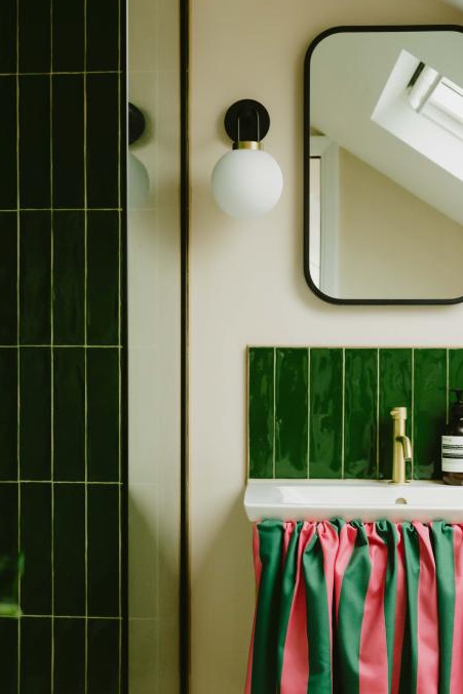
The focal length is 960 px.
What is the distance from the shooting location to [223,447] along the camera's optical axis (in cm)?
241

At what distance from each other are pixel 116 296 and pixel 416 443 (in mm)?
835

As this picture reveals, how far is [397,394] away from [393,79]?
0.78m

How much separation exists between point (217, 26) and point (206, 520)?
1.24m

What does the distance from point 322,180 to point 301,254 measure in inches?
7.4

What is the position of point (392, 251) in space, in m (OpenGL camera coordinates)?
(0.40, 0.23, -2.38)

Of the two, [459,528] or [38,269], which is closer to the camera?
[459,528]

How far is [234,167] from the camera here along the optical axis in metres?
2.24

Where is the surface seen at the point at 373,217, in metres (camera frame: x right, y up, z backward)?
(0.35, 0.32, -2.37)

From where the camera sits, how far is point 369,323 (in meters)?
2.40

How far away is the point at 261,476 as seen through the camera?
7.85 ft

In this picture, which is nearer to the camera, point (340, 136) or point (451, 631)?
point (451, 631)

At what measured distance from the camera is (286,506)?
1.93m

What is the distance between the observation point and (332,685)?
1.89 meters

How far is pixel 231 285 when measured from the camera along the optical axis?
242 cm

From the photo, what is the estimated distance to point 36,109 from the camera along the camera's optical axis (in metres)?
2.40

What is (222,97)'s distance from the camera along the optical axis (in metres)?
2.42

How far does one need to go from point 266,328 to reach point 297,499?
479mm

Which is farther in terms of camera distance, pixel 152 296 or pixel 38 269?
pixel 38 269

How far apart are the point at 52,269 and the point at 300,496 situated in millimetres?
837

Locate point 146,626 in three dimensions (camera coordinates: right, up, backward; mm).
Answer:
(-159, -524, -1766)
